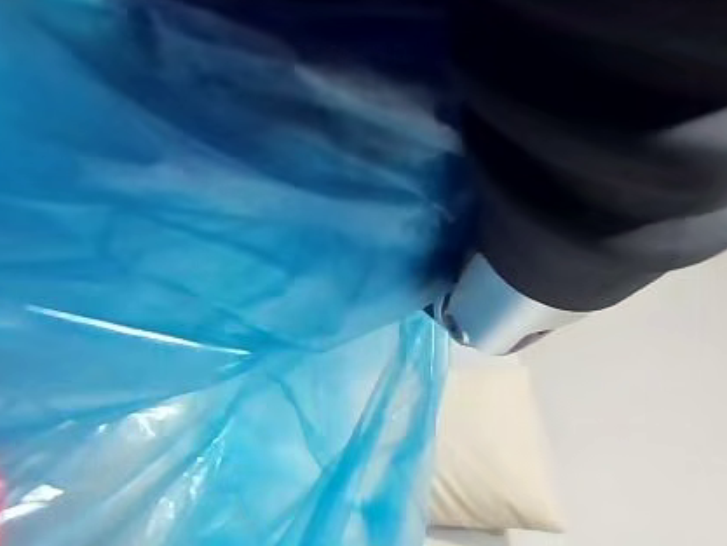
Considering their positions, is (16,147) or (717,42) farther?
(16,147)

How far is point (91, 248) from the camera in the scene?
120 mm

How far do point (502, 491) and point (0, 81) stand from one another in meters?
0.844

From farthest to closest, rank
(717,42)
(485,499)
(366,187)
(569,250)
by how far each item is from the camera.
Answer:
(485,499) > (366,187) > (569,250) > (717,42)

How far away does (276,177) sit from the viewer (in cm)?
10.3

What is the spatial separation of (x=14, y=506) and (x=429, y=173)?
0.446 ft

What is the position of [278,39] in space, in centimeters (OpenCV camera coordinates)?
(-1.3, -3.5, 8.0)

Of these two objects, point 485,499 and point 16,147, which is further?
point 485,499

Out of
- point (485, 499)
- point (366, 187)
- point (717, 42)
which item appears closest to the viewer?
point (717, 42)

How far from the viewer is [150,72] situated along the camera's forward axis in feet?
0.315

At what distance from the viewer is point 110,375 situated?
135 millimetres

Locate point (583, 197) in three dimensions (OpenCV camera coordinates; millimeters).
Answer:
(26, -9, 61)

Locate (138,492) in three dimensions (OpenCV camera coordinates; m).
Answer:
(-0.060, 0.059, 0.151)

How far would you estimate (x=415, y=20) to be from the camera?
69 mm

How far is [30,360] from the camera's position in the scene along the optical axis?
5.11 inches

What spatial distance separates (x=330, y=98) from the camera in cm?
8.6

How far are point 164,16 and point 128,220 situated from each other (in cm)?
4.5

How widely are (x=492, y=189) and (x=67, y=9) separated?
0.260 feet

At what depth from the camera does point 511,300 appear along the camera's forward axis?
0.084 metres

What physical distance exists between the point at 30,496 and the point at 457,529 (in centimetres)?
80.6

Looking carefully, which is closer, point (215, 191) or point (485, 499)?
point (215, 191)

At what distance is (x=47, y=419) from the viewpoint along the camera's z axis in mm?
139
